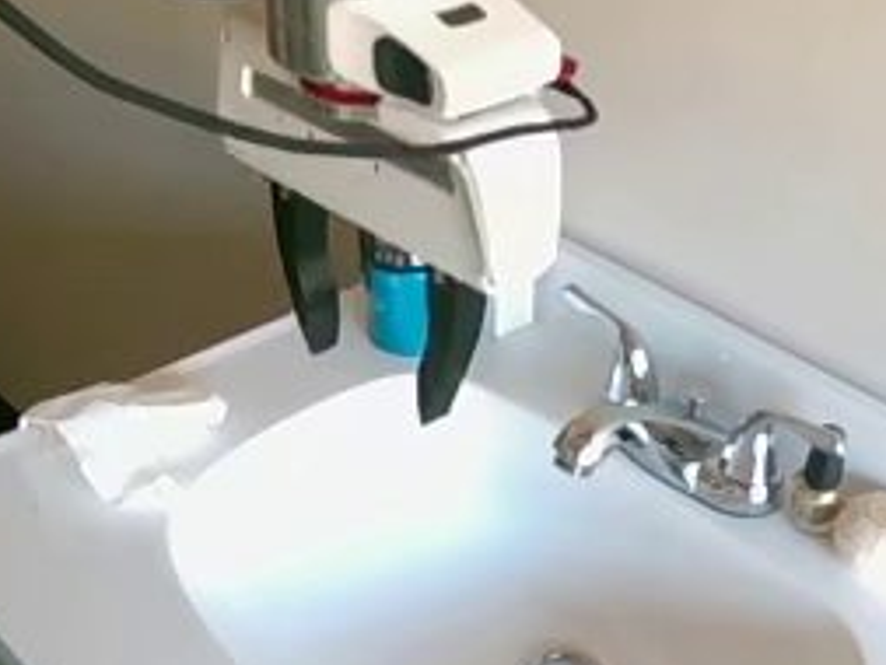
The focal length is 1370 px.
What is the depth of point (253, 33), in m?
0.624
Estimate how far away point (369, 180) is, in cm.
60.2
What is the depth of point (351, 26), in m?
0.538
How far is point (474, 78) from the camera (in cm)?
52.5
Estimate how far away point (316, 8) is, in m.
0.544
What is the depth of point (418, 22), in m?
0.538
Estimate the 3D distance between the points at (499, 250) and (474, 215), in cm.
1.7
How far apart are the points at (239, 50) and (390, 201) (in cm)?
11.2
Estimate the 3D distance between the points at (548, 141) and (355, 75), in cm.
8.2
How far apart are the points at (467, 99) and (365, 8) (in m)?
0.056
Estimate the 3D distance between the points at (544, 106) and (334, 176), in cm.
11.3
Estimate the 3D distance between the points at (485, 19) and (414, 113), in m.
0.047
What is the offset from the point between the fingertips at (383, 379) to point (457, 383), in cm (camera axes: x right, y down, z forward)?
3.9, 0.2, -3.9
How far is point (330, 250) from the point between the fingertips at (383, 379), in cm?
7.0
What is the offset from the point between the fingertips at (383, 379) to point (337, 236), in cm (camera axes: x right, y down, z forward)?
-2.2, -7.1, -0.8
